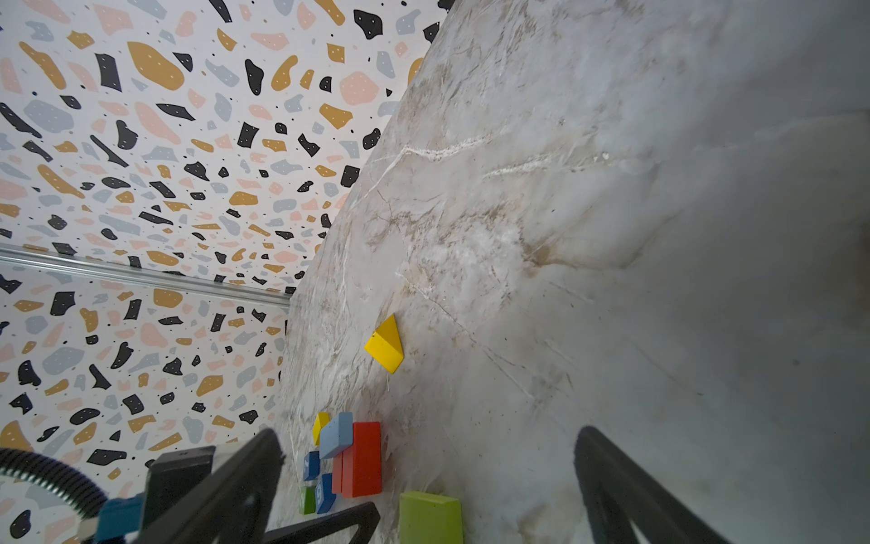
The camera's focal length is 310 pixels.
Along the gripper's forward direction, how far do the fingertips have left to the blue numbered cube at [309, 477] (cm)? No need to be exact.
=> 21
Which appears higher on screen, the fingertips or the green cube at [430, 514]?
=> the fingertips
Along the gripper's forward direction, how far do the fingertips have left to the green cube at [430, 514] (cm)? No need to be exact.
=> 6
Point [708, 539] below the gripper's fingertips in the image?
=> yes
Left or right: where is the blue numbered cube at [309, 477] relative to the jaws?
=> left
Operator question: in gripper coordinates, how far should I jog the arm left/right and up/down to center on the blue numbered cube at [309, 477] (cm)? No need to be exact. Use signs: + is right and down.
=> (-17, 36)
